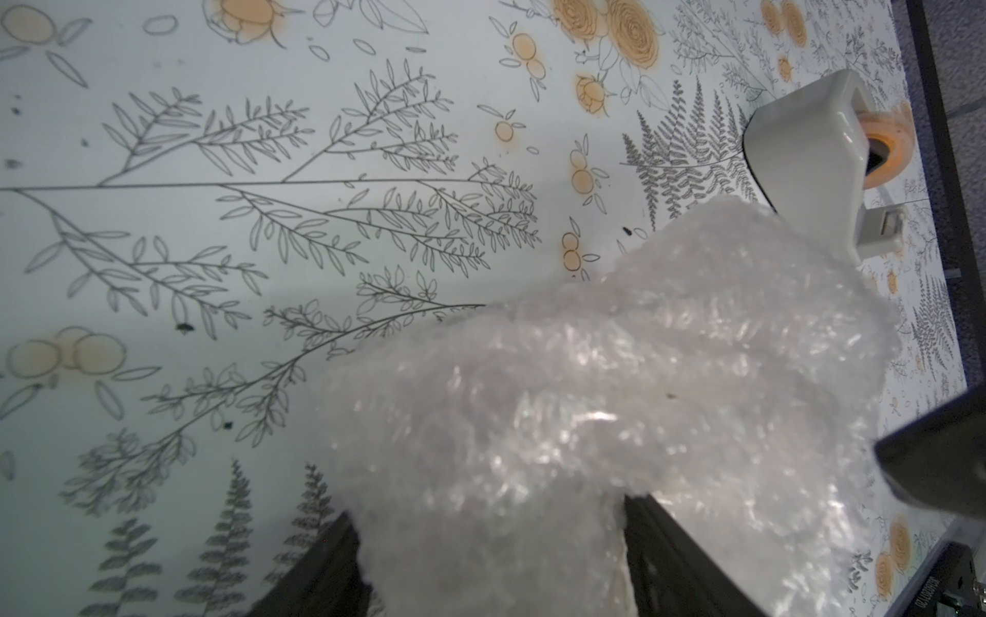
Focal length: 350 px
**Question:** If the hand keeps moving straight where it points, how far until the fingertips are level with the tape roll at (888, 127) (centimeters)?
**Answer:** 15.6

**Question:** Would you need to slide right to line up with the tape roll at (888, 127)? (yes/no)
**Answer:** Yes

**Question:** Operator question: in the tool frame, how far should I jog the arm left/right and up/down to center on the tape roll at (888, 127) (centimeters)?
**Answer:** right by 22.2 / up by 8.5

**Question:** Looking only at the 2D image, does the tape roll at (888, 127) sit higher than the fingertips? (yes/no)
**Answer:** Yes

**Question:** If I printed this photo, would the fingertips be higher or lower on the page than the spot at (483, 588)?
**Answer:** Higher

